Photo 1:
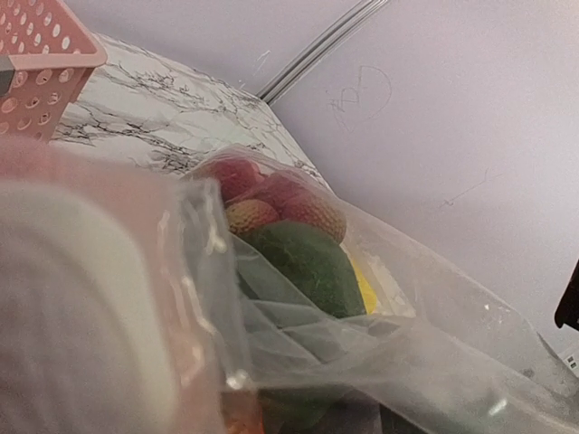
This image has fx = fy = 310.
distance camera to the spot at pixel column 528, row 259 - 19.6 in
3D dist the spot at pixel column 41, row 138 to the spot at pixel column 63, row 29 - 2.7 in
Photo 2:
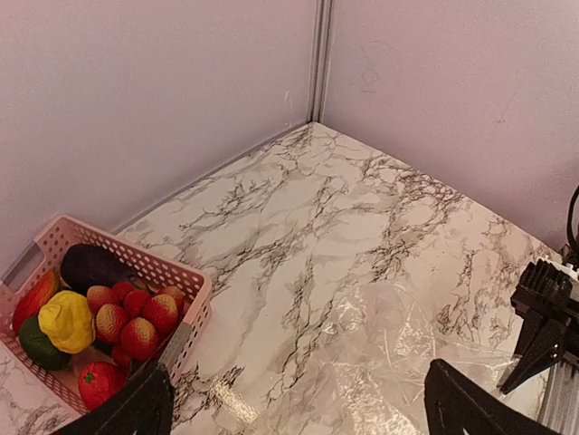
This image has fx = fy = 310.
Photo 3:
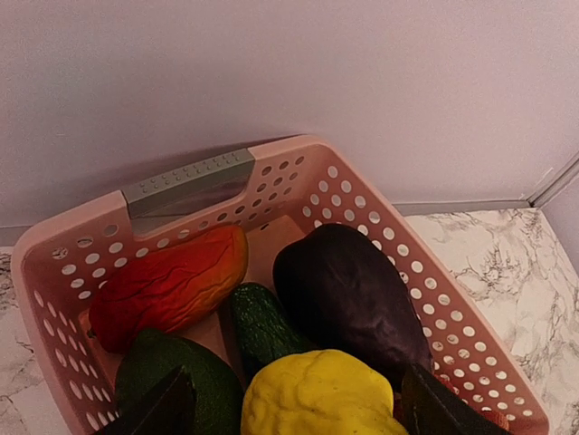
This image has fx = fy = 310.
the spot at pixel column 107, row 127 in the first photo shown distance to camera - 8.5 in
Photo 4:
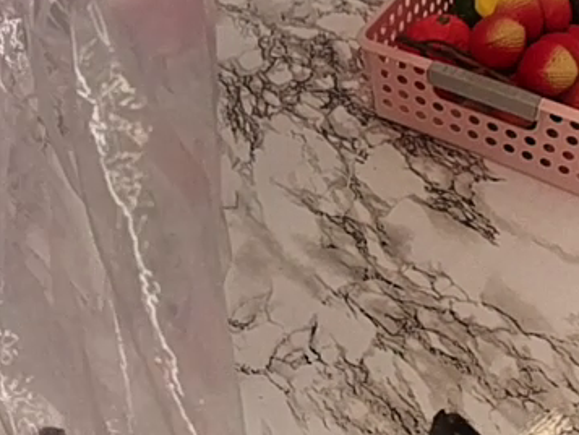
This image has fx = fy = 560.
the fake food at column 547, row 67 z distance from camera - 12.5 in
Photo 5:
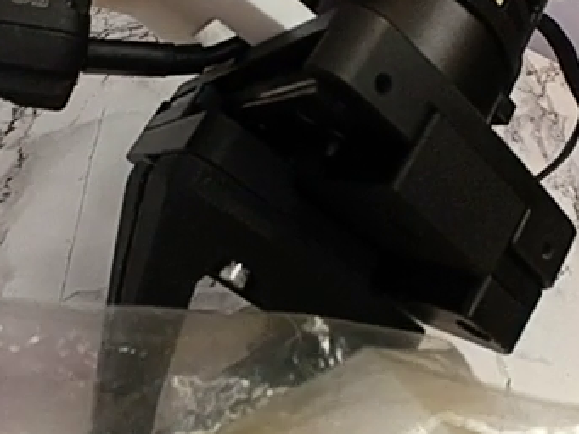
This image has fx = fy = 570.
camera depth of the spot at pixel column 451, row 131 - 3.4 in
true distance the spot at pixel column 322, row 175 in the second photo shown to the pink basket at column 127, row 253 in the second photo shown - 15.6 in
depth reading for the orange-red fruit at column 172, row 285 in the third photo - 6.1 in
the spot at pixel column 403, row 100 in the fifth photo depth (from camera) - 3.2 in
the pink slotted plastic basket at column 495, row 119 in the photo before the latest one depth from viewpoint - 14.6 in
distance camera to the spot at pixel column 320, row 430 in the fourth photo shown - 12.3 in
